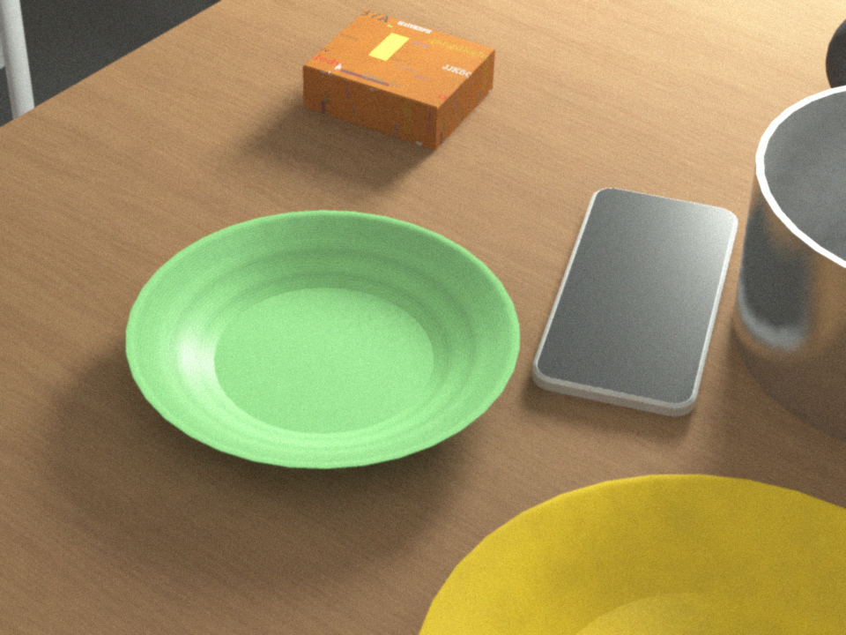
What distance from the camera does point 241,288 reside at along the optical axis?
0.85 meters

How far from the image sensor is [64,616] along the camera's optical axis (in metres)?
0.70

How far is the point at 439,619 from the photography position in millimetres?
677

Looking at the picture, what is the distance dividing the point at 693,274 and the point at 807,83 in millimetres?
214

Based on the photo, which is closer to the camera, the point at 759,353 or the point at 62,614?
the point at 62,614

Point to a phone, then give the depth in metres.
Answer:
[638, 302], 0.849 metres

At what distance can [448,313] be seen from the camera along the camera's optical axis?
0.84m

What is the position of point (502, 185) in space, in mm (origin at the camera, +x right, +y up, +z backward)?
(43, 71, -934)

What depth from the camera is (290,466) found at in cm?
76.8

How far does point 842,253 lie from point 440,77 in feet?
0.79

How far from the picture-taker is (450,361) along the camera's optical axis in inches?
32.02

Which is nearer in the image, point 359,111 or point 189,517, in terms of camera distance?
point 189,517

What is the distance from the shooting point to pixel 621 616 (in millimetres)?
703

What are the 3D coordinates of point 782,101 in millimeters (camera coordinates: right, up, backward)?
(208, 125, -1005)

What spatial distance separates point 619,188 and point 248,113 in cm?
21.5

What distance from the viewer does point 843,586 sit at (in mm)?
709

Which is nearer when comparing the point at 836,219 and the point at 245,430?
the point at 245,430

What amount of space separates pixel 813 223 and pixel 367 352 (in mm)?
245

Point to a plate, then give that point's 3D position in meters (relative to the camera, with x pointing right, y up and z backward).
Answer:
(322,339), at (-0.048, -0.010, -0.828)
